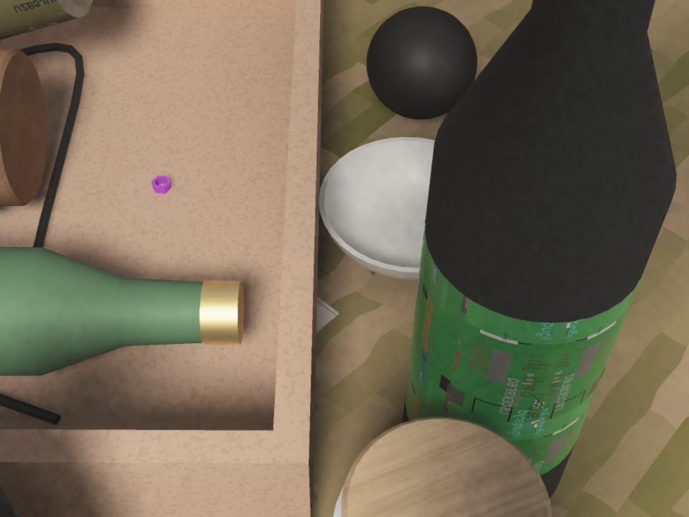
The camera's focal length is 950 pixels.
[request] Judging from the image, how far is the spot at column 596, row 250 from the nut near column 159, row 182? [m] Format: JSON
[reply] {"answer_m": 0.324}
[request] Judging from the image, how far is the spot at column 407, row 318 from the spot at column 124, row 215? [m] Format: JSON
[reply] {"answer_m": 0.169}
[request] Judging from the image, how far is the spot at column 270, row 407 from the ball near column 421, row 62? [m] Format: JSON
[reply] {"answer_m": 0.217}
